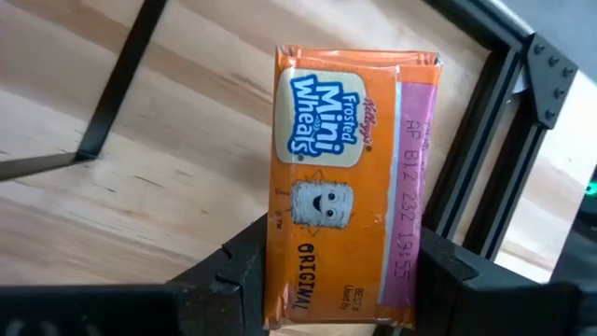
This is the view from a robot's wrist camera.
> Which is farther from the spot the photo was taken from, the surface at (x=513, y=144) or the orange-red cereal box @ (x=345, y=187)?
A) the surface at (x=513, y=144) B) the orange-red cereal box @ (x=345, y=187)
A
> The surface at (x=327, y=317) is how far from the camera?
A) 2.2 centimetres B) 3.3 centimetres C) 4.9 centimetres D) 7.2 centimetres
D
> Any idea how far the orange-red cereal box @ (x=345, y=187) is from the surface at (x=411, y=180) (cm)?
1.6 centimetres.
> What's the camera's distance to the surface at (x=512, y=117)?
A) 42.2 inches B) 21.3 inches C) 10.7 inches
C
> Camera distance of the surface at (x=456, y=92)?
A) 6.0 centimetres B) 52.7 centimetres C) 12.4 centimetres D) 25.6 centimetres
D
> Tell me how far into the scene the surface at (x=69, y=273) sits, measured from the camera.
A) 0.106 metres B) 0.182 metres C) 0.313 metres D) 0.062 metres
B
